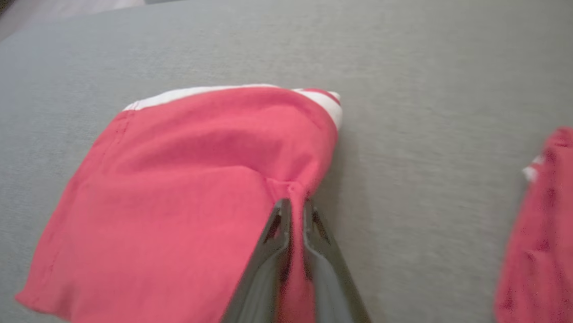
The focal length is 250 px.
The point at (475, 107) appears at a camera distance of 16.9 centimeters.
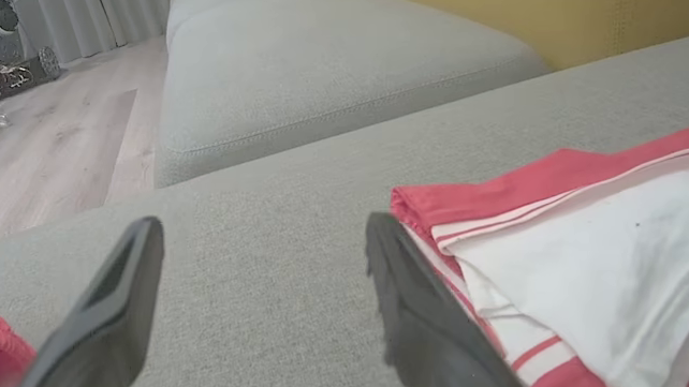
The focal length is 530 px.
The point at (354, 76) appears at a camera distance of 73.3 centimeters.
